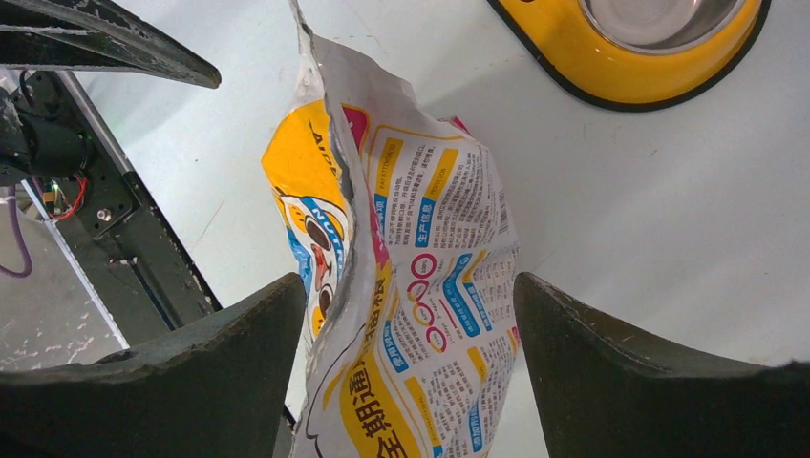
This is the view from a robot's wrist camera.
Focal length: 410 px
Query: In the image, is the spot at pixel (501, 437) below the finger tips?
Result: Yes.
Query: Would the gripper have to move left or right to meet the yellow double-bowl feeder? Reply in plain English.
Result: Relative to the gripper, the yellow double-bowl feeder is on the right.
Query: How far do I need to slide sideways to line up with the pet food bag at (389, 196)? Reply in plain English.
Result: The TCP must translate sideways to align with the pet food bag, by 0.011 m left.
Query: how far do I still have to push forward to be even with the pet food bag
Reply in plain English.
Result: Only counting the approach direction, the pet food bag is forward of the fingertip plane by 0.093 m.
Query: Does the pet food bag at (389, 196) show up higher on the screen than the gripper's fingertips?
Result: Yes.
